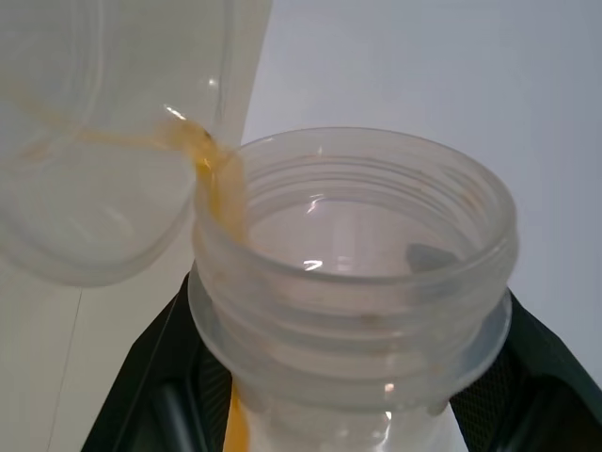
### Guess how far the spot at pixel (197, 320) is from the lens.
Approx. 6.8 cm.

### Give the 3D distance separating the spot at pixel (553, 351) and the spot at pixel (583, 386).
Approx. 0.6 cm.

### Any idea how far the spot at pixel (197, 320) is from the spot at pixel (503, 371)?
Approx. 5.6 cm.

### Camera distance of the spot at pixel (521, 417)?
Approx. 6.3 cm.

### Depth estimate for the spot at pixel (553, 351), please.
Approx. 6.4 cm.

### What's the z-distance of the spot at pixel (512, 379) from the camera?
Approx. 6.3 cm.

### Using depth, how far is the spot at pixel (512, 379) from the spot at pixel (521, 417)?
Approx. 0.6 cm.

### How far is the spot at pixel (521, 434) from me, looking through this camera?
Approx. 6.3 cm.

